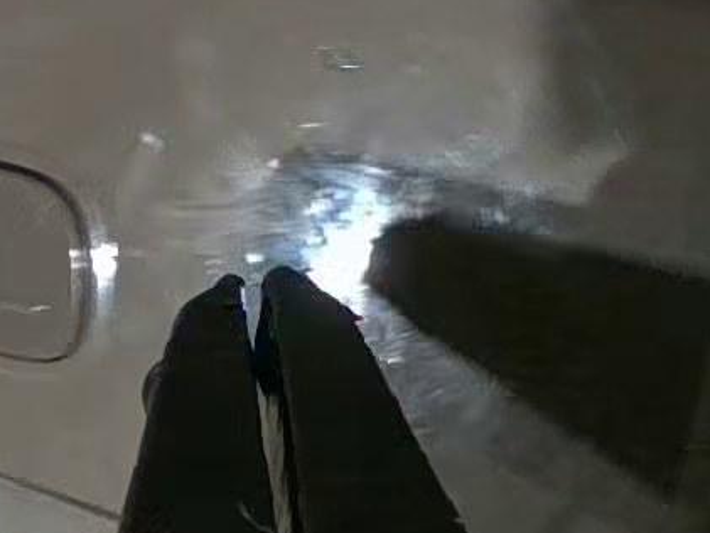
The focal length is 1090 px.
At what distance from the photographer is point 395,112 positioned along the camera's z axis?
132mm

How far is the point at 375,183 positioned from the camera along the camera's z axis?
0.14m

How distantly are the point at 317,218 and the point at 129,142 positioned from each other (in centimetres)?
3.2

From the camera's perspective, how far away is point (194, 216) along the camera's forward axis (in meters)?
0.15

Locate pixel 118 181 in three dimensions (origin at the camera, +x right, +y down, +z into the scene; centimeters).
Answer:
(-3.4, -1.2, 15.5)

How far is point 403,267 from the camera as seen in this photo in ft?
0.45

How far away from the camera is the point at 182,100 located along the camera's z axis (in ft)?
0.48

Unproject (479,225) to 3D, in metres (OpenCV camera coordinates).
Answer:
(0.014, -0.005, 0.131)

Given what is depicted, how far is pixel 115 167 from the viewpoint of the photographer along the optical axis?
0.15 meters

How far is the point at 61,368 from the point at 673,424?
0.300ft

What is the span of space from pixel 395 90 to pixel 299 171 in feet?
0.05

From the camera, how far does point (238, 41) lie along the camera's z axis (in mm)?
140

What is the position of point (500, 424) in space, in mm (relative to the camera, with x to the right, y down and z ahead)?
(17, 19, 135)

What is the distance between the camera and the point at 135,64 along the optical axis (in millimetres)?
149

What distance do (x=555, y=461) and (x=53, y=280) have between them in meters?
0.08

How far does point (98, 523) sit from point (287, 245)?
0.06m

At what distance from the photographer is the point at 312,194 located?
0.14 meters
